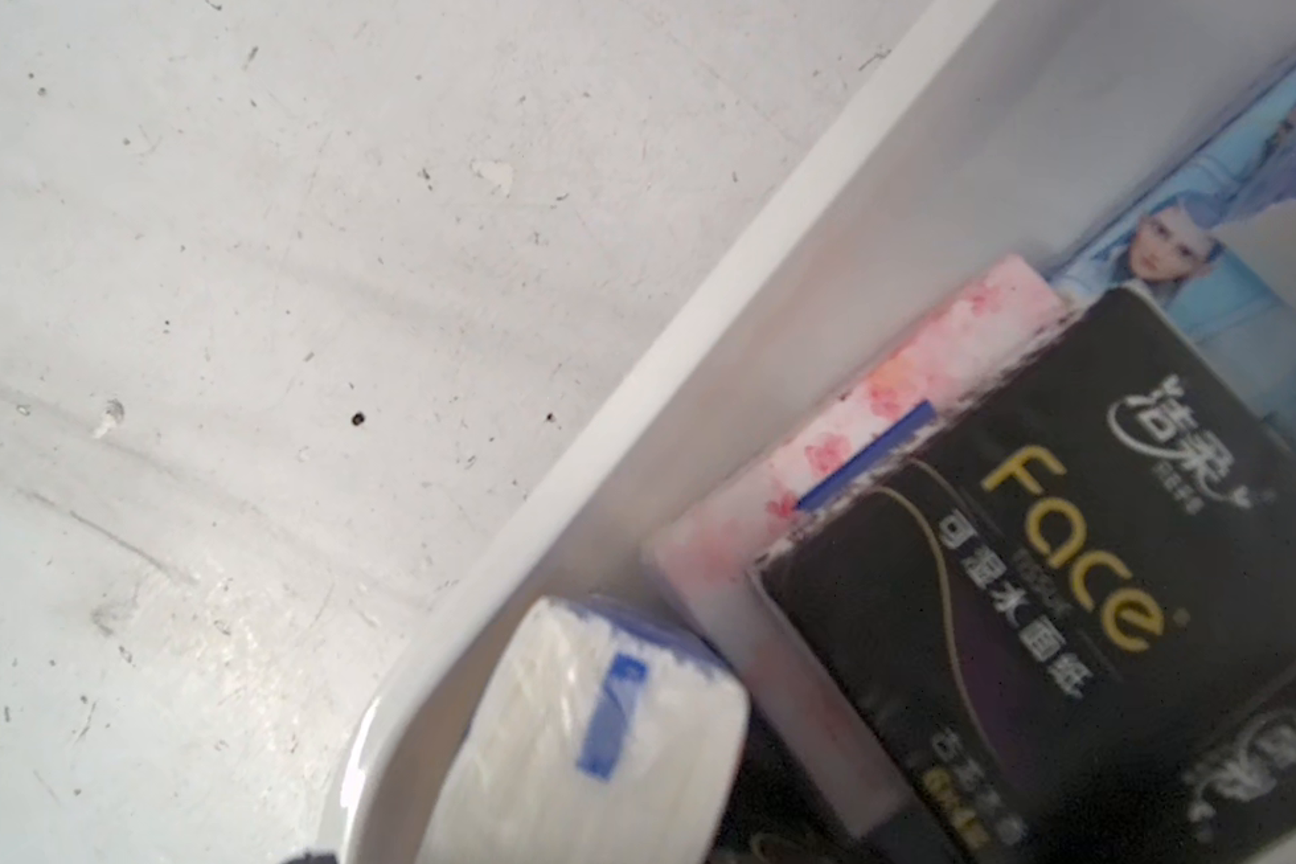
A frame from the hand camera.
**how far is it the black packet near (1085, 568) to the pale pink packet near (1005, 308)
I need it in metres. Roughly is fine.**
0.04

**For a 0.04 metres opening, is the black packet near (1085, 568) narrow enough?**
no

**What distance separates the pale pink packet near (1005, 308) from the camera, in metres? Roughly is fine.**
0.14

